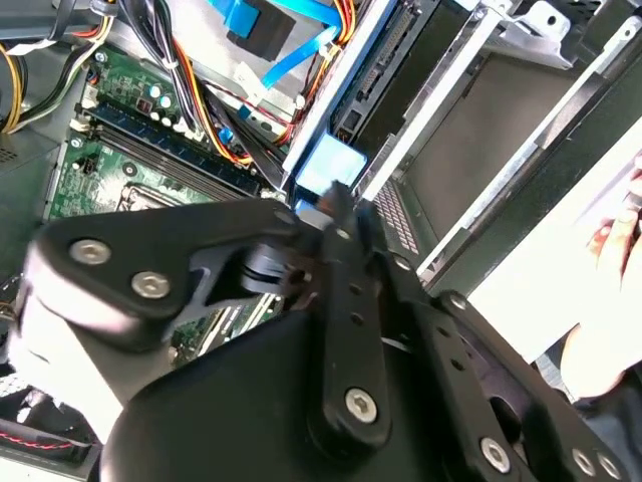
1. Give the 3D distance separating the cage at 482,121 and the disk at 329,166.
5.0 inches.
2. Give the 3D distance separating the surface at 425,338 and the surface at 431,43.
4.7 inches.
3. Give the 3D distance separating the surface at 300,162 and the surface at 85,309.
5.2 inches.
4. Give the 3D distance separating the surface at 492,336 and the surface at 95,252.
4.0 inches.
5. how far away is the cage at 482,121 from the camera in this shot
9.7 inches.
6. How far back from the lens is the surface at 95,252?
2.9 inches.
